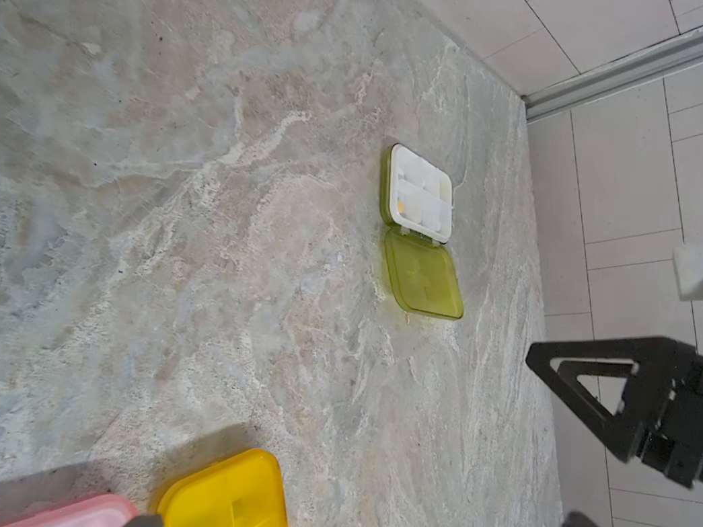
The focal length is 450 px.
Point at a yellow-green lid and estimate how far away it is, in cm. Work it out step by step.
Pixel: (420, 265)
Opposite edges: (413, 234), (431, 315)
Span in pixels = sqrt((431 - 413)^2 + (315 - 234)^2) = 83 px
Real span ≈ 7.0 cm
Distance from the camera = focal length * real span / span in pixels = 450 * 7.0 / 83 = 38.0 cm
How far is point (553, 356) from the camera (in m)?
0.291
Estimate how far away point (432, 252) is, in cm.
42.2
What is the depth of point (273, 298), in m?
0.287
